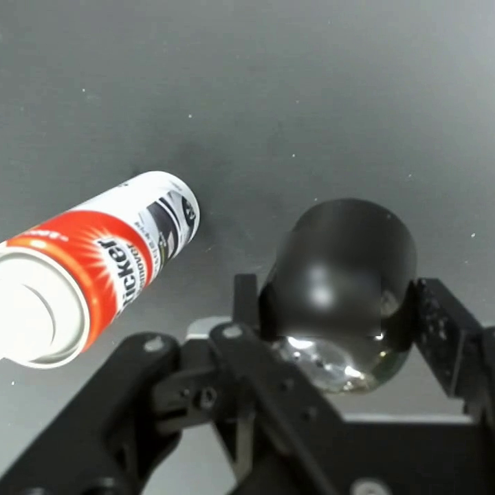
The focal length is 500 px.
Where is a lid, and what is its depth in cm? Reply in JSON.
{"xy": [345, 276], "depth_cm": 15.1}
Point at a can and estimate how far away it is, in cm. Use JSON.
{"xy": [100, 261], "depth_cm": 20.3}
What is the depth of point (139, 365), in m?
0.11
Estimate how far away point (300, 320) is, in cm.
15.1
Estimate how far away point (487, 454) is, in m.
0.09
